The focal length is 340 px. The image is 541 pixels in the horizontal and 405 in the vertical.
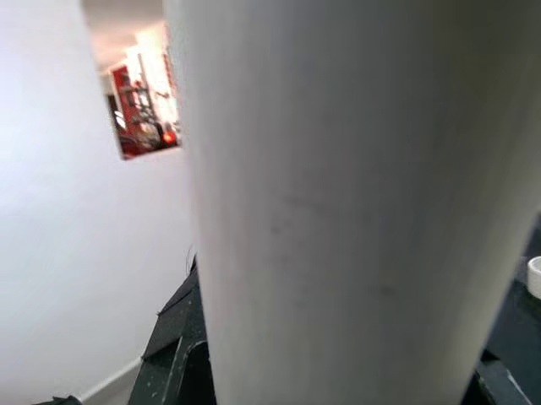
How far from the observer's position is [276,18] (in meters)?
0.04

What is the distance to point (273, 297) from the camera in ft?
0.18

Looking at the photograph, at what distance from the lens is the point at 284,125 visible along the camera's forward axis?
0.05 m

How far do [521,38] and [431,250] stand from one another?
30 mm

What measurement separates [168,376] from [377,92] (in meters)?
0.06

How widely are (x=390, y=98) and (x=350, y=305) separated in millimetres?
31

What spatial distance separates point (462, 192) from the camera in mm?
47

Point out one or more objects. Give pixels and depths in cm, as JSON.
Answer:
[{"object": "table leg", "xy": [355, 203], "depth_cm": 4.7}]

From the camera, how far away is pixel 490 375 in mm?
63

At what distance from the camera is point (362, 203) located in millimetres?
47

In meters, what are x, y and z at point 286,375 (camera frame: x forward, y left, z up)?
(0.060, -0.003, -0.031)

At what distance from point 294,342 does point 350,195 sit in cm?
2.8

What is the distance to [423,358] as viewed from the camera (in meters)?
0.06

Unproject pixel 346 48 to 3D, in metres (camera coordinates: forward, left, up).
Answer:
(0.044, -0.010, 0.020)

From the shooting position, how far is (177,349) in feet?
0.21
